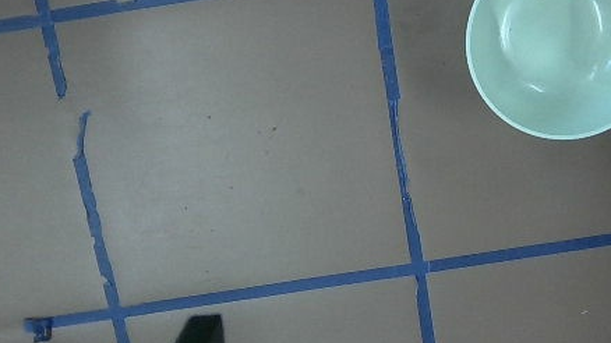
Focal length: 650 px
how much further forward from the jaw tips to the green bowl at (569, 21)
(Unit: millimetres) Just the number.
327
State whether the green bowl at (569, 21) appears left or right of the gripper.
right
